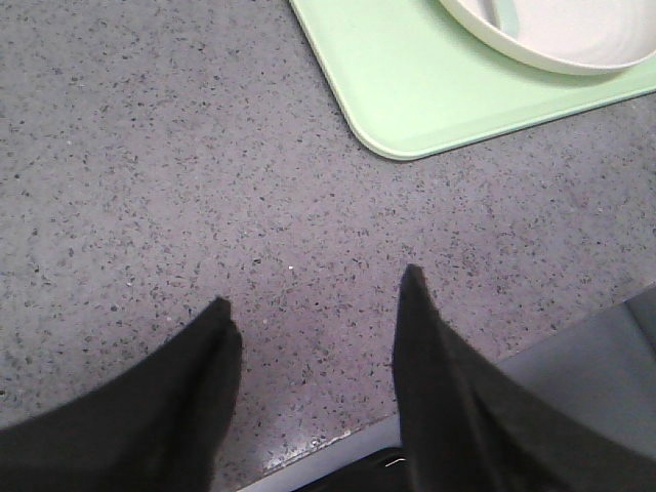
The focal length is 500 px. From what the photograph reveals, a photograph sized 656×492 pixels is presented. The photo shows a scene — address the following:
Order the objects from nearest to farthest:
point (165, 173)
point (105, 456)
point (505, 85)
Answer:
point (105, 456)
point (165, 173)
point (505, 85)

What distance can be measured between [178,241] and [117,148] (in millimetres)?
64

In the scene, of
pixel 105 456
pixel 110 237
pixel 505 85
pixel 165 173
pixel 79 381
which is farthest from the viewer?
pixel 505 85

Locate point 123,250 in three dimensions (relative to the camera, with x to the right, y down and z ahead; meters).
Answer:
(-0.104, 0.014, 0.256)

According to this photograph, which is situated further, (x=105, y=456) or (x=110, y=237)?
(x=110, y=237)

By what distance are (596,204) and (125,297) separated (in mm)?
297

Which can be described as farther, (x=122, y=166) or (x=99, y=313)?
(x=122, y=166)

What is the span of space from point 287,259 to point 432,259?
0.09 metres

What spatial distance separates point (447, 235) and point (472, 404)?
0.23 meters

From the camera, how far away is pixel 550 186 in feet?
1.10

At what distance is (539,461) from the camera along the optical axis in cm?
6.3

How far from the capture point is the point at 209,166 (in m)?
0.29

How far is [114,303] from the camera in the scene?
24.5 cm

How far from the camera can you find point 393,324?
27.3cm

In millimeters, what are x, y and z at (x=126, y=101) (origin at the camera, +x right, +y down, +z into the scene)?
(-116, -70, 290)

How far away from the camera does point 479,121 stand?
0.34 m

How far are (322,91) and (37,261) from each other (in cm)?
18.9

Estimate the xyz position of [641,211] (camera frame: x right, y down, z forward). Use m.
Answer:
(0.213, -0.008, 0.346)

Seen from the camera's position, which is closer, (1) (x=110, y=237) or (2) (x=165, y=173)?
(1) (x=110, y=237)

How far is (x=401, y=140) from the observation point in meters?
0.32

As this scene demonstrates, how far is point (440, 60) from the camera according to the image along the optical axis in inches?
13.99

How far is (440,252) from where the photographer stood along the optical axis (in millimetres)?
297

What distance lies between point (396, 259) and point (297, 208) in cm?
6.4
